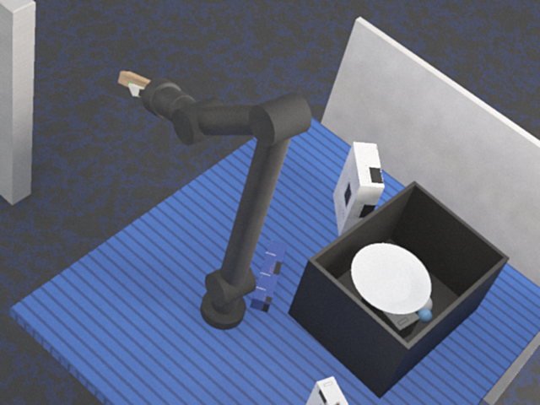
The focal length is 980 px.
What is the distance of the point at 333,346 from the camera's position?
2.289 m

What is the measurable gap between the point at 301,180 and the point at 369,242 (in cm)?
30.3

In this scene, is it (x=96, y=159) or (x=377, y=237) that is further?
(x=96, y=159)

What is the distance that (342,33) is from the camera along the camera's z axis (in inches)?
172.85

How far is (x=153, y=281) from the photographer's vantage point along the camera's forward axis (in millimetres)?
2344

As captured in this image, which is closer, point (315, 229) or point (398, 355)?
point (398, 355)

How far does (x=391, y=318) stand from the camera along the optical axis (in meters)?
2.319

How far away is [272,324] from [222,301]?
185mm

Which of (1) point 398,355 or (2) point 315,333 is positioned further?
(2) point 315,333

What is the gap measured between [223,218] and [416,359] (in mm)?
612

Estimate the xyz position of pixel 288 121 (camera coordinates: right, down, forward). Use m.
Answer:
(0.035, -0.150, 1.797)

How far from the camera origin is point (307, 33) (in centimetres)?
434.0

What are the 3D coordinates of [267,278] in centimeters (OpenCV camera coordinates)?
(-0.7, 18.5, 236.5)

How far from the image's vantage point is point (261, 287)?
2.346 metres

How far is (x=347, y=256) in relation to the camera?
2388 millimetres

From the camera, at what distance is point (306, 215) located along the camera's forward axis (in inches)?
101.44

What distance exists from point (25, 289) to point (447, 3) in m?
2.552

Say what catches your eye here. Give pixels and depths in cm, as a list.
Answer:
- box (268, 276): 237.1 cm
